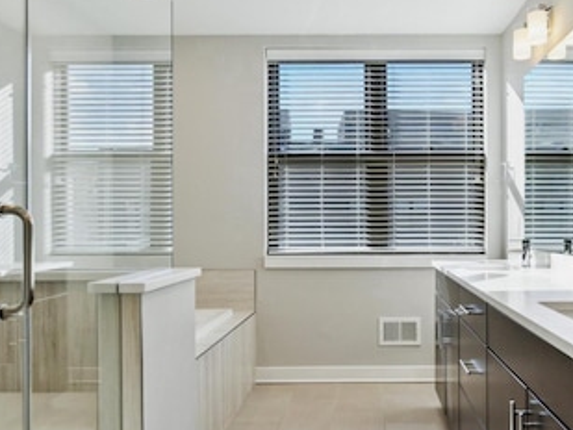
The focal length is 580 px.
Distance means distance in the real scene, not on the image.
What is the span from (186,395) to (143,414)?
1.30ft

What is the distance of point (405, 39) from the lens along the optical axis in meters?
4.01

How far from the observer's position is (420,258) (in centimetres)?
398

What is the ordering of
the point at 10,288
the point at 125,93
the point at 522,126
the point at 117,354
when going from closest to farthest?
the point at 10,288
the point at 117,354
the point at 125,93
the point at 522,126

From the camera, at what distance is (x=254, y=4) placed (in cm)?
362

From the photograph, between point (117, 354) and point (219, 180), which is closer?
point (117, 354)

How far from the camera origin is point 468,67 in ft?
13.2

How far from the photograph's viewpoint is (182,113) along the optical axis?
4242mm

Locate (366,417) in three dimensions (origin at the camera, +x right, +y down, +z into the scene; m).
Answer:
(0.46, 1.15, 3.25)

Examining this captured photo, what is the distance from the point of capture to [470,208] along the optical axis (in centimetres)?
400

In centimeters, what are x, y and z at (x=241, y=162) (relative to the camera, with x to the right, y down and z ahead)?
(-29, -37, 416)

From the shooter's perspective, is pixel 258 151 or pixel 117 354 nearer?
pixel 117 354

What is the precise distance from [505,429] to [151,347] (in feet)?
3.57

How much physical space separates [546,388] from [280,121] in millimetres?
3199

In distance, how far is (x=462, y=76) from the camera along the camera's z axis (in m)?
4.02

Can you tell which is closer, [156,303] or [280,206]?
[156,303]

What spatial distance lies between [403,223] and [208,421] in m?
1.93

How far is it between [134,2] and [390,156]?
2272mm

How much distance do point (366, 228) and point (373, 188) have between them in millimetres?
295

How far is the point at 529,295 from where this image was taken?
1831mm

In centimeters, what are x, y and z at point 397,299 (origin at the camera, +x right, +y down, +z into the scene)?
(78, 59, 399)

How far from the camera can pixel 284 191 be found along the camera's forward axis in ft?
13.7

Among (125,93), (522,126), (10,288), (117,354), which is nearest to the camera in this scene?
(10,288)
